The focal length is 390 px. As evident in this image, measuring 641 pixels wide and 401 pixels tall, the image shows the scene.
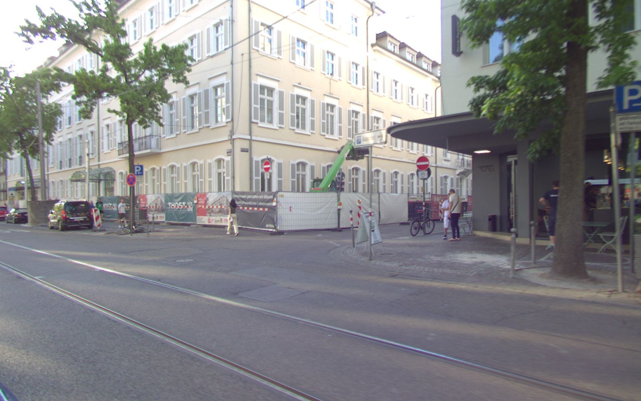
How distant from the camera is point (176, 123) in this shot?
993 inches

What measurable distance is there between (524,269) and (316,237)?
10.0 m

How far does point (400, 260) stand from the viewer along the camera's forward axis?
9.89m

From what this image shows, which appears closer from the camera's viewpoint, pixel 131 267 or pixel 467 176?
pixel 131 267

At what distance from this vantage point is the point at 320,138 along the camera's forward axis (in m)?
26.0

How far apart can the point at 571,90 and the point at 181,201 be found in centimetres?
2107

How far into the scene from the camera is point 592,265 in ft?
24.5

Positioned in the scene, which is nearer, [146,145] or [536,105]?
[536,105]

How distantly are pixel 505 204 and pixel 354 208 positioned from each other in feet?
26.5

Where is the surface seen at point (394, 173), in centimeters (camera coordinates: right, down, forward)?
(623, -225, 3337)

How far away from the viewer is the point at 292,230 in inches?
730

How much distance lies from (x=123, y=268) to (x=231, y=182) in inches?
486

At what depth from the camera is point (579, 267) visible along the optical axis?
24.0ft

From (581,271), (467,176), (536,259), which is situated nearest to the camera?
(581,271)

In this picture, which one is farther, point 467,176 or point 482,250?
point 467,176

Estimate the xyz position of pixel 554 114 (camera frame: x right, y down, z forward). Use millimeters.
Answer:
(4467, -1591, 7595)

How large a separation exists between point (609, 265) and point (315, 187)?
1620 cm

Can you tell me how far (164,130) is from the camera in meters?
26.2

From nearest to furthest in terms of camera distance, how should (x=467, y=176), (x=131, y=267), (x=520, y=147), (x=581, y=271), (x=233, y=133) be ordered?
(x=581, y=271) → (x=131, y=267) → (x=520, y=147) → (x=233, y=133) → (x=467, y=176)

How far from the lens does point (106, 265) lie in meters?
9.93

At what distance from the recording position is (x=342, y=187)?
87.9ft

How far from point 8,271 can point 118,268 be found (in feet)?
7.89

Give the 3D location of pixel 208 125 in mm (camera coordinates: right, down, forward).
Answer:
(-6531, -4214, 22801)
